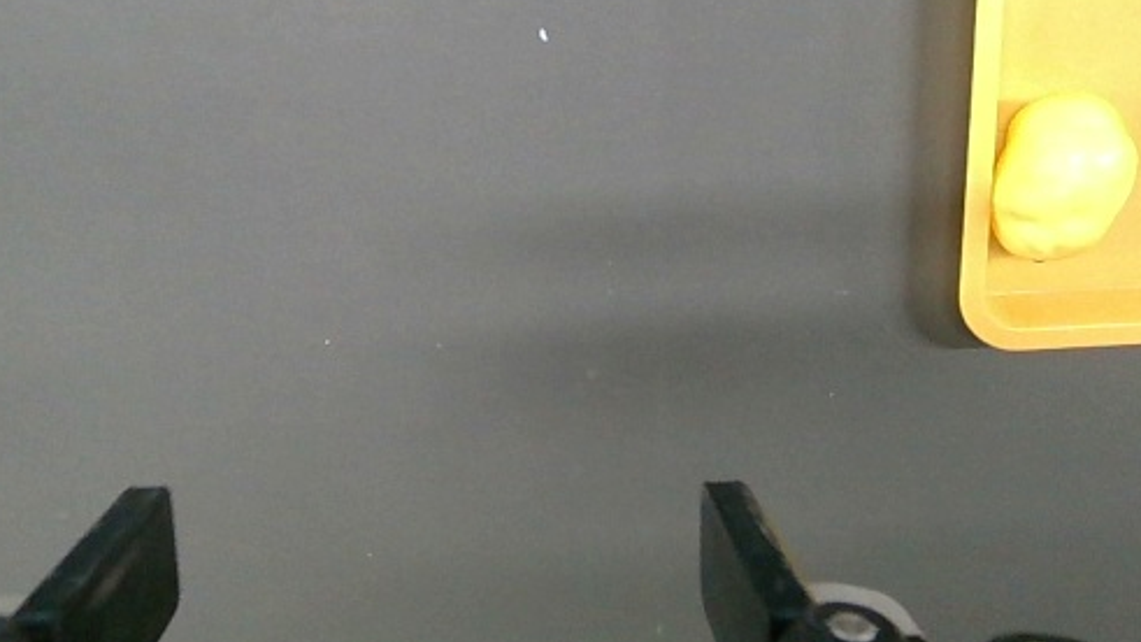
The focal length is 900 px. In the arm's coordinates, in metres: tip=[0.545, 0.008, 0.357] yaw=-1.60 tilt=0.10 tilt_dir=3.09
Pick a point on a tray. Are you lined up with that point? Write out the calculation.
Tray: at (979, 101)
Going straight down, the gripper lands at: (481, 195)
Error right in the image: about 0.270 m
Error up in the image: about 0.052 m
Image right, in the arm's axes = (cos(yaw), sin(yaw)) = (cos(-1.60), sin(-1.60)) = (-0.029, -1.000)
Image up, in the arm's axes = (-sin(yaw), cos(yaw)) = (1.000, -0.029)
Move = error right * image right + error up * image up = 0.270 * (-0.029, -1.000) + 0.052 * (1.000, -0.029) = (0.044, -0.272) m
Target = tip + move = (0.545, 0.008) + (0.044, -0.272) = (0.589, -0.264) m
Length of the move = sqrt(0.044^2 + (-0.272)^2) = 0.276 m
Lined up (within 0.02 m)? 0.276 >= 0.02, so no
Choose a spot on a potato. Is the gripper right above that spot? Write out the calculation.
Potato: at (1063, 175)
Going straight down, the gripper lands at: (481, 195)
Error right in the image: about 0.304 m
Error up in the image: about 0.015 m
Image right, in the arm's axes = (cos(yaw), sin(yaw)) = (cos(-1.60), sin(-1.60)) = (-0.029, -1.000)
Image up, in the arm's axes = (-sin(yaw), cos(yaw)) = (1.000, -0.029)
Move = error right * image right + error up * image up = 0.304 * (-0.029, -1.000) + 0.015 * (1.000, -0.029) = (0.006, -0.304) m
Target = tip + move = (0.545, 0.008) + (0.006, -0.304) = (0.551, -0.296) m
Length of the move = sqrt(0.006^2 + (-0.304)^2) = 0.304 m
Lined up (within 0.02 m)? 0.304 >= 0.02, so no
